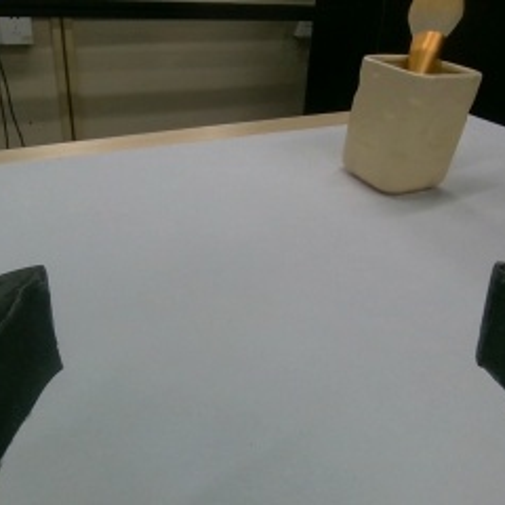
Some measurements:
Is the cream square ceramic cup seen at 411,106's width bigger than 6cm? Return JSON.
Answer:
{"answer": true}
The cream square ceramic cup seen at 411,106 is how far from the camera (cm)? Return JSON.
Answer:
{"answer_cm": 37.5}
